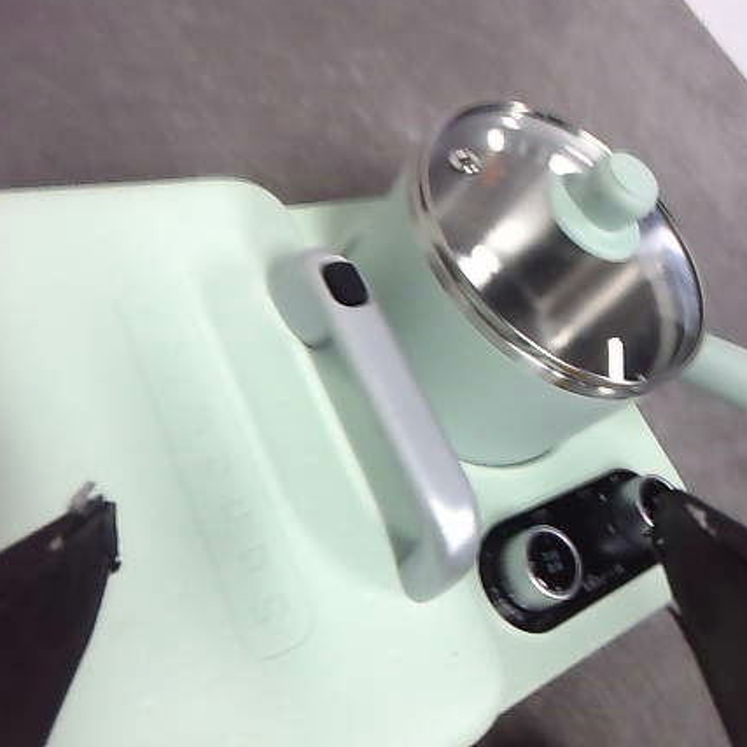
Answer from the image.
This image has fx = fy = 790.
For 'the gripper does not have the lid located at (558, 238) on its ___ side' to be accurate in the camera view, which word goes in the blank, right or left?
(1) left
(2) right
1

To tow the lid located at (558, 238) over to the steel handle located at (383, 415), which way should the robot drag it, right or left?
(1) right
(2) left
2

